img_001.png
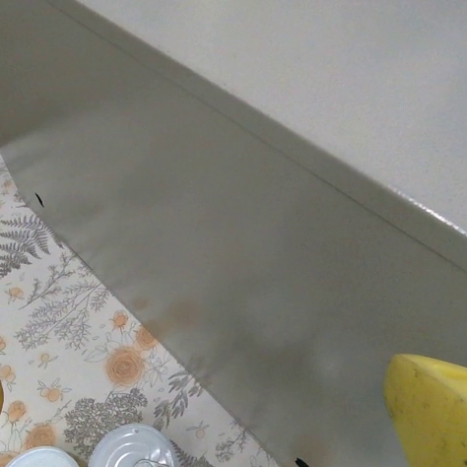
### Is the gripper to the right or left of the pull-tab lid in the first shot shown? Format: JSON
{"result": "right"}

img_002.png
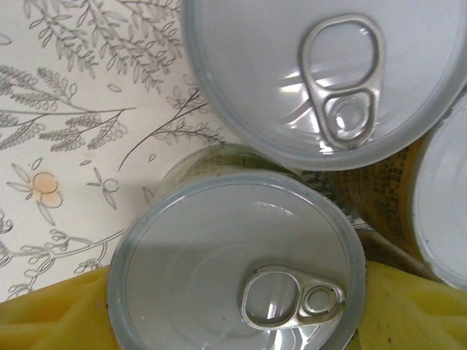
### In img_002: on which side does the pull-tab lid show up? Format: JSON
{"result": "right"}

